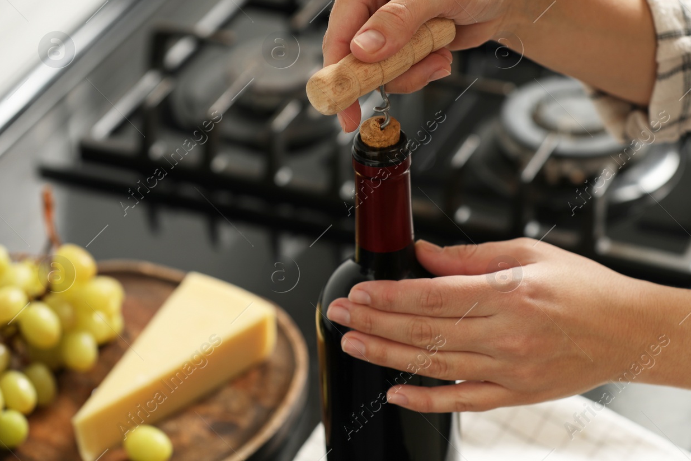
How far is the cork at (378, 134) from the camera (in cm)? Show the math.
Endpoints: (359, 131), (400, 131)
Real size ≈ 2.1 cm
Size in pixels = 400 - 359 = 41 px
Focal length ≈ 1870 px
Depth = focal length × real size / size in pixels = 1870 × 2.1 / 41 = 95.8 cm
